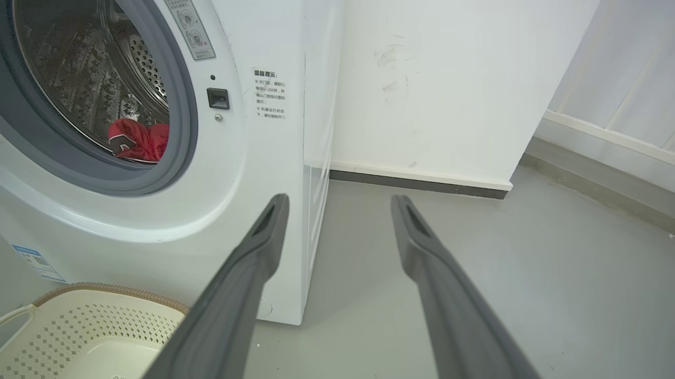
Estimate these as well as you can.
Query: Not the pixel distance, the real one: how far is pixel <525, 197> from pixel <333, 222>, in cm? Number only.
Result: 78.8
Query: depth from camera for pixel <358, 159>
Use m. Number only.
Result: 0.955
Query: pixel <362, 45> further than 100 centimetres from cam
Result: no
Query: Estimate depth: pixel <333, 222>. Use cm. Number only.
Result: 82.3
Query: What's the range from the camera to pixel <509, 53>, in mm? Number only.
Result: 713
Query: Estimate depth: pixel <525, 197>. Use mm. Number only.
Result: 1013
